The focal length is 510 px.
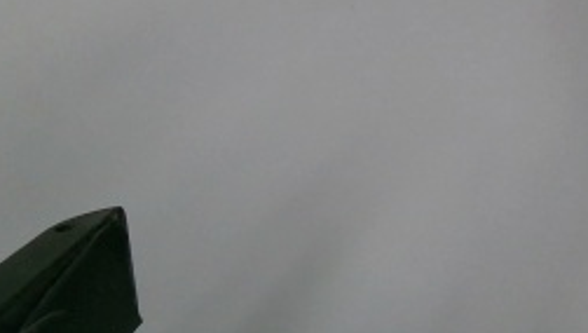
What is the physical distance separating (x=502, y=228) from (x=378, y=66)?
0.085 metres

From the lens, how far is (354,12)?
23.2 centimetres

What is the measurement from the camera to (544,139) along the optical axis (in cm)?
21.0

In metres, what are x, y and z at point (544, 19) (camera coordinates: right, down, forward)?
(0.122, -0.071, 0.243)

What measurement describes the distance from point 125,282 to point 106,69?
138mm

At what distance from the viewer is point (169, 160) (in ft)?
0.625

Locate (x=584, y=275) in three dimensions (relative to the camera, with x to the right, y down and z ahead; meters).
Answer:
(0.110, 0.041, 0.184)

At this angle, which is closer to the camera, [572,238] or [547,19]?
[572,238]

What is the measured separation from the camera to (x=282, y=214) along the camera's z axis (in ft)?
0.605

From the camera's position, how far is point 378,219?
0.187 meters

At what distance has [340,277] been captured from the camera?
17.6 cm

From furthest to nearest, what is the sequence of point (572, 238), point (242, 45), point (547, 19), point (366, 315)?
point (547, 19) → point (242, 45) → point (572, 238) → point (366, 315)

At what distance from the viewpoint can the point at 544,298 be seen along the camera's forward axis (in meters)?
0.178

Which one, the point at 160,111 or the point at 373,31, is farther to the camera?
the point at 373,31

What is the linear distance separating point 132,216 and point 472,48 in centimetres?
16.2

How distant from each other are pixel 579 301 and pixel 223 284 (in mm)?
130

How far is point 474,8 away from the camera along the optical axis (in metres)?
0.241

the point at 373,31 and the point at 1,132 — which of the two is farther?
the point at 373,31

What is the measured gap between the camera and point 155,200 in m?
0.183

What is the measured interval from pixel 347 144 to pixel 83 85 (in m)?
0.104

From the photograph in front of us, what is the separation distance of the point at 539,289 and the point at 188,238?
12.9 centimetres

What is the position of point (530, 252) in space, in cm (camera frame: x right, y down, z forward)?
(9.0, 3.2, 18.6)

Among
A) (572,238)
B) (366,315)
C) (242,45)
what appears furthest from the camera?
(242,45)
